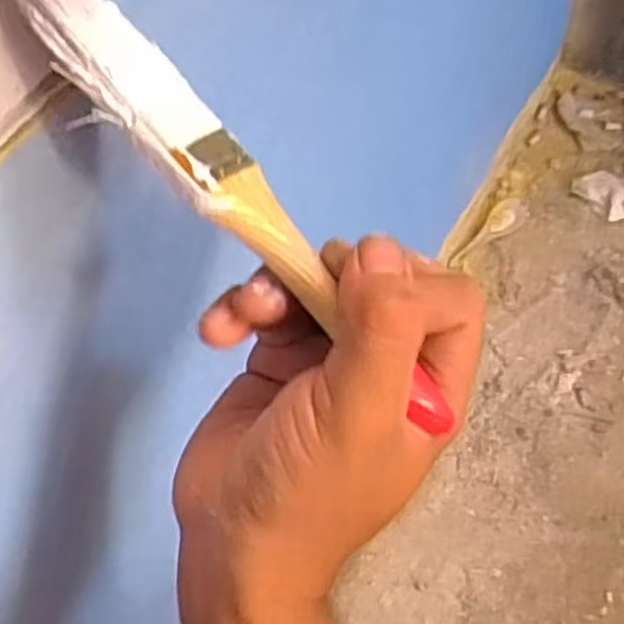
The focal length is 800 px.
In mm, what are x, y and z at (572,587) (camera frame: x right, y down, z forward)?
(213, 226, 630)

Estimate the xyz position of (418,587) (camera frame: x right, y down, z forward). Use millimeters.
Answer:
(88, 227, 644)

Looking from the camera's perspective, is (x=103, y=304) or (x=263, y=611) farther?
(x=103, y=304)

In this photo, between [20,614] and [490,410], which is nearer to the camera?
[20,614]

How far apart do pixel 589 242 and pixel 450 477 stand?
313mm

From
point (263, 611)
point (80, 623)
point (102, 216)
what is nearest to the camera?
point (263, 611)

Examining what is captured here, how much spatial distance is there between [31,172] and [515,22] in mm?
621

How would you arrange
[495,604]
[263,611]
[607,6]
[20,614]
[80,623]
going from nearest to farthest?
[263,611]
[20,614]
[80,623]
[495,604]
[607,6]

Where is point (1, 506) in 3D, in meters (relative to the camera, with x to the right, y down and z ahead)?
(-0.118, 0.075, 0.313)

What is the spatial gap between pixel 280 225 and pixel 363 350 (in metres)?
0.050

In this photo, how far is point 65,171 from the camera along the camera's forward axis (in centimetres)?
28.4

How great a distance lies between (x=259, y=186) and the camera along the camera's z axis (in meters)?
0.255

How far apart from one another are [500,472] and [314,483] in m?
0.501

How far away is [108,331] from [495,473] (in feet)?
1.504

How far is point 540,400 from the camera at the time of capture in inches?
28.86

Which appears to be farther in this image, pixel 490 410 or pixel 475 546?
pixel 490 410

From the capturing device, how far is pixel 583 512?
66.4 centimetres

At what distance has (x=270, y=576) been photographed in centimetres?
24.0

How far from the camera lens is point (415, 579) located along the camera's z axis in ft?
2.132

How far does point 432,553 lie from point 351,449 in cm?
47.4

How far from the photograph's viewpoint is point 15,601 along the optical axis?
0.344 meters

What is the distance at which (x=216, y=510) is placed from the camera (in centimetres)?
25.2

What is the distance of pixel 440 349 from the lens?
9.99 inches
